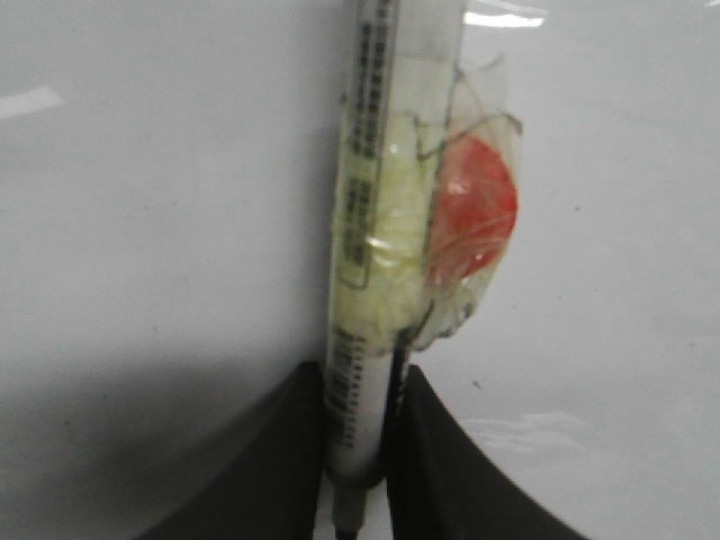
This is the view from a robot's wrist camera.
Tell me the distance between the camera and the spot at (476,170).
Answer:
~87mm
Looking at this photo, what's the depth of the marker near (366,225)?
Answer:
~80mm
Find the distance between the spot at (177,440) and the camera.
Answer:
~119mm
